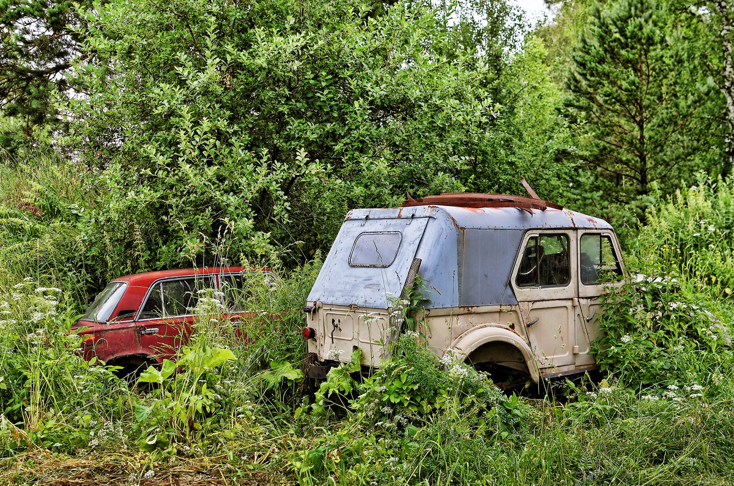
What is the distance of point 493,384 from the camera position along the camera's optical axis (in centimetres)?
547

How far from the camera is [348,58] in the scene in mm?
8984

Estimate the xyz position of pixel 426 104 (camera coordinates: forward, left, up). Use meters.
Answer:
(9.34, -0.95, 2.20)

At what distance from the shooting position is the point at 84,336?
604cm

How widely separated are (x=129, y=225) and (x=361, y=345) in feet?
16.1

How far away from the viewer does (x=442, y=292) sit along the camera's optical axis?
206 inches

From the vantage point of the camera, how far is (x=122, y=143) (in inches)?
354

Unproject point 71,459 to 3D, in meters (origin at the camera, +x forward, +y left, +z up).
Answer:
(4.16, 2.10, -1.53)

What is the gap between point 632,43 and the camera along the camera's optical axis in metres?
15.4

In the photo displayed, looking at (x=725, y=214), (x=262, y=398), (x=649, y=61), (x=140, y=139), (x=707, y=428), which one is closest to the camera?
(x=707, y=428)

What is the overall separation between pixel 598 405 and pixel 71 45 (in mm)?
13305

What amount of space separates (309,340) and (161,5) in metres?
6.07

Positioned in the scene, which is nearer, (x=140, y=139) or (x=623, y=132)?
(x=140, y=139)

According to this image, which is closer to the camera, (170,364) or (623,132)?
(170,364)

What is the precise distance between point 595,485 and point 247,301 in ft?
12.6

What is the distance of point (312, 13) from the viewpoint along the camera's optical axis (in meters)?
9.52

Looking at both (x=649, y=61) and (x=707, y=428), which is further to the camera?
(x=649, y=61)

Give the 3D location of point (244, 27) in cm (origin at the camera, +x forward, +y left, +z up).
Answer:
(946, 197, 347)

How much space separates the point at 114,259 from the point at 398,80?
512cm

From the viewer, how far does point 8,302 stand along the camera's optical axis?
18.9 feet

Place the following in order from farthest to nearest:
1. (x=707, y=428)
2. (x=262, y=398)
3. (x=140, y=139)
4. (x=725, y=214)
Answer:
(x=725, y=214), (x=140, y=139), (x=262, y=398), (x=707, y=428)

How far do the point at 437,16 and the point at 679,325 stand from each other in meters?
10.7

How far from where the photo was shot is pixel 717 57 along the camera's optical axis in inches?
720
